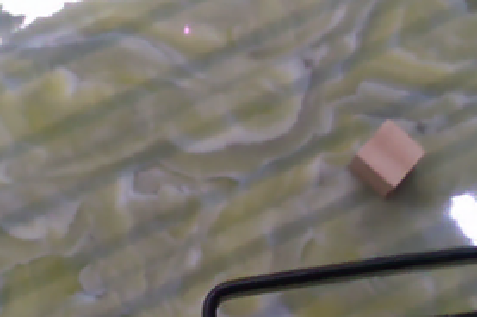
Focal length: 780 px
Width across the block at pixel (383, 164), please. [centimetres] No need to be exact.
Approximately 4 centimetres.
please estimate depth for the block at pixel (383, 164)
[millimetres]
That's 457 millimetres.
